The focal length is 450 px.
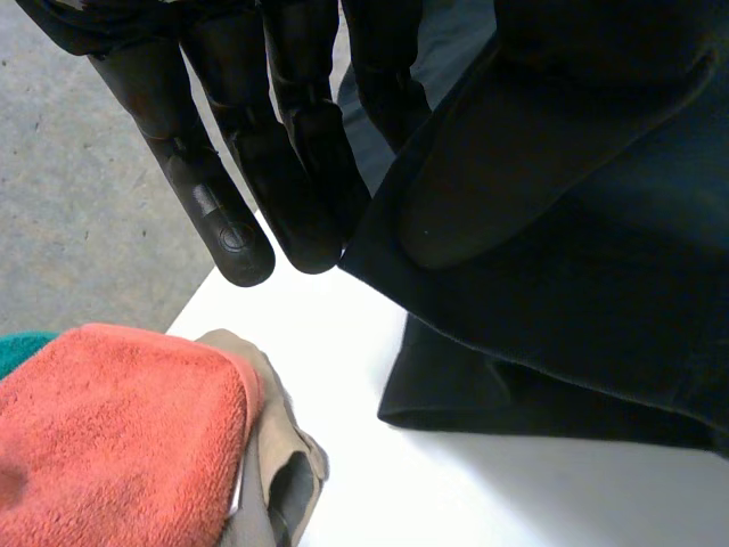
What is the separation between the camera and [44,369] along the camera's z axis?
0.292m

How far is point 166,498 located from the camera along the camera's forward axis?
205mm

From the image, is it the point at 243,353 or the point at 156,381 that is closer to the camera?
the point at 156,381

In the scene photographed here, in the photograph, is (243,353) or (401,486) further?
(243,353)

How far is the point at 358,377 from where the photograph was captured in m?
0.241

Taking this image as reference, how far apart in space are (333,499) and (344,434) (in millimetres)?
31

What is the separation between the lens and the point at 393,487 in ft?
0.609

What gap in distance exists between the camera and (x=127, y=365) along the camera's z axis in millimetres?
279

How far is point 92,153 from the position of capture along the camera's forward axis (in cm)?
54.3

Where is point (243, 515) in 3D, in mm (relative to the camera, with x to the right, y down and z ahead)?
(-57, 111, 206)

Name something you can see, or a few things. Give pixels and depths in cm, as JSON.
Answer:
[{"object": "beige cloth", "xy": [268, 457], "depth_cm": 21.6}]

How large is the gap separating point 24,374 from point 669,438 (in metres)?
0.350

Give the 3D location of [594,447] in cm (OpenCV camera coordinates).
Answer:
(7.3, 5.5, 14.3)

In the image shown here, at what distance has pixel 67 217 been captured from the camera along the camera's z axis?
545 mm

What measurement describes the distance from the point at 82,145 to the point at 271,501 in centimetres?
51.2

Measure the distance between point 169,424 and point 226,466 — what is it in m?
0.049

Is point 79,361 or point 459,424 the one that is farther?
point 79,361

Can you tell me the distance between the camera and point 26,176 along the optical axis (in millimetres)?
519
